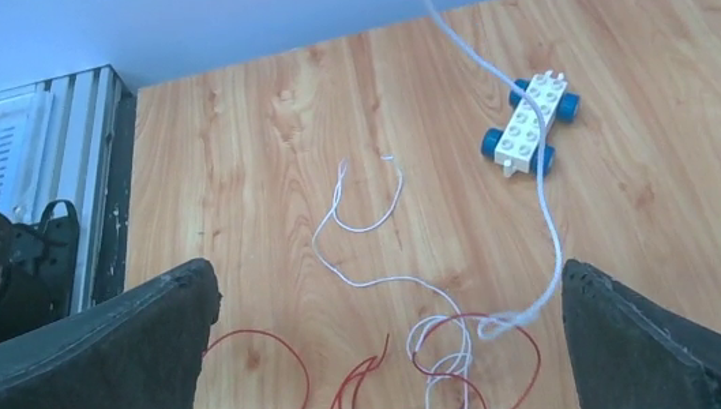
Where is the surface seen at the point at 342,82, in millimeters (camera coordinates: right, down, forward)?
(-17, -129, 621)

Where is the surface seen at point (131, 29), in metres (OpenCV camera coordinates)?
(-0.253, -0.195, 0.670)

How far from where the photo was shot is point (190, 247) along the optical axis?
1.804ft

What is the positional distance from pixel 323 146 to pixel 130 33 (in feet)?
0.904

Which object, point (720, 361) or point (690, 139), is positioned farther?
point (690, 139)

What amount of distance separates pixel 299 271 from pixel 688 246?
0.323m

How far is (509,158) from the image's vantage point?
0.498 m

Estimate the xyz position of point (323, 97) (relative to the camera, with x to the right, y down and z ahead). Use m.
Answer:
(-0.037, -0.112, 0.616)

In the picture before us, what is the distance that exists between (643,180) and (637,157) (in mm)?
25

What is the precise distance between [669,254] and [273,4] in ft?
1.593

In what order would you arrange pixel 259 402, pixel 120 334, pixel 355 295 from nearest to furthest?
pixel 120 334
pixel 259 402
pixel 355 295

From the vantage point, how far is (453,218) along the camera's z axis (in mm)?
507

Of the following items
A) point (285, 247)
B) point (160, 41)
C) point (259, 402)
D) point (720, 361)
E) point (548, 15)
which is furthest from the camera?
point (160, 41)

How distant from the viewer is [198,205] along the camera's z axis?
1.887ft

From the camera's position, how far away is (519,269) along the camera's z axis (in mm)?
469

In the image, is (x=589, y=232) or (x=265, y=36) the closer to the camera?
(x=589, y=232)

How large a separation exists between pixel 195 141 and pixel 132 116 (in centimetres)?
11.3

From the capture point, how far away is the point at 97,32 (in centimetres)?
66.9

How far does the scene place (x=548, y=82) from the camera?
528 millimetres

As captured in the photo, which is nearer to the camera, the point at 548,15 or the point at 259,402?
the point at 259,402

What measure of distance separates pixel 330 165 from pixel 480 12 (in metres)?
0.246

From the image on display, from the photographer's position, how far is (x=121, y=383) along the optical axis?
0.104m

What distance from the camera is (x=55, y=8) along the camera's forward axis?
637 millimetres
